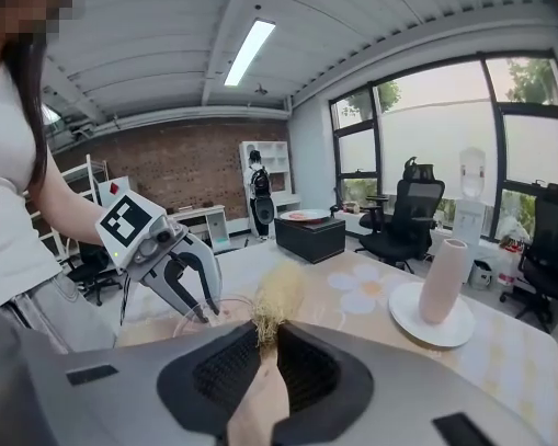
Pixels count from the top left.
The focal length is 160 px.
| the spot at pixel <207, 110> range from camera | 98.8 in |
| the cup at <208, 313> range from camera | 6.9 in |
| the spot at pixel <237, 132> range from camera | 121.9 in |
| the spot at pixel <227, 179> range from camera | 125.5 in |
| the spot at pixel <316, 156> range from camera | 122.8 in |
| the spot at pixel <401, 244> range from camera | 50.6 in |
